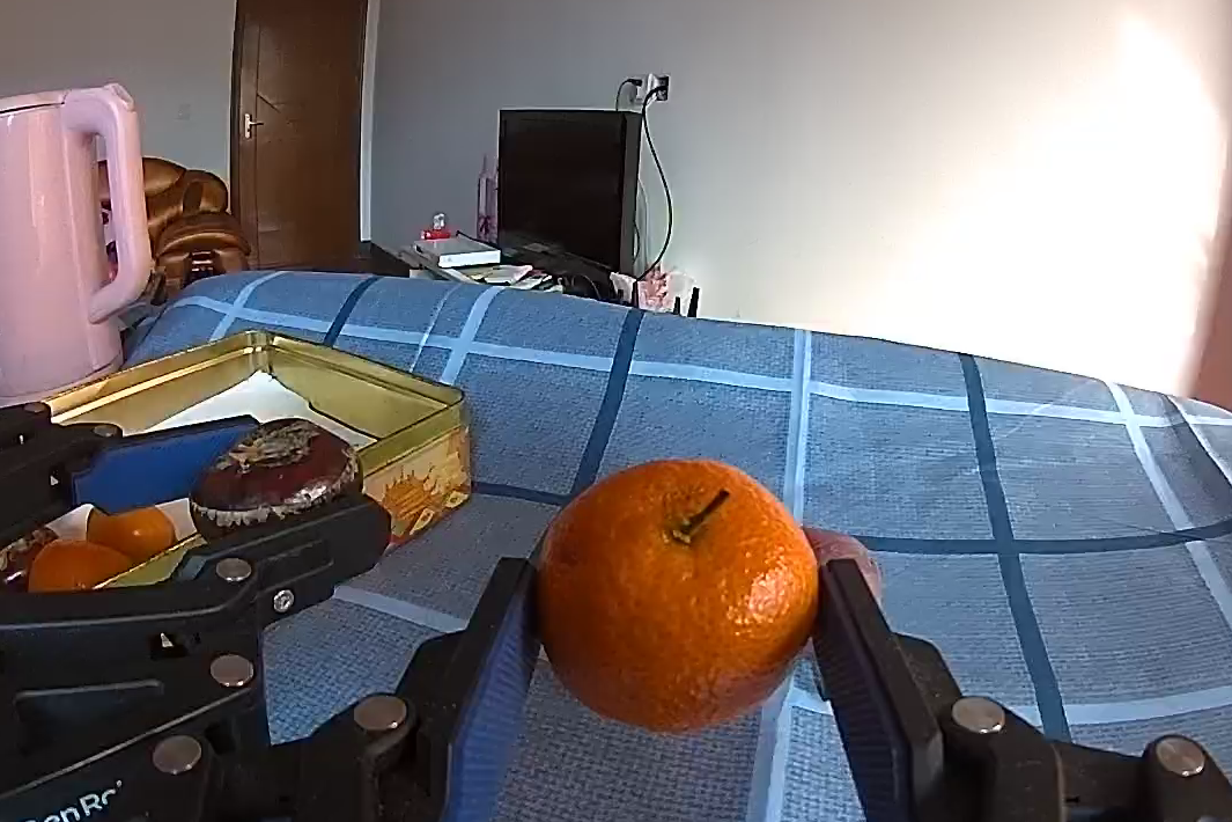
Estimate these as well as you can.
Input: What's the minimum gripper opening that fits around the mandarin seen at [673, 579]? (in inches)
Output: 1.7 inches
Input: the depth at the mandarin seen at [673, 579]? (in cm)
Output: 10.0 centimeters
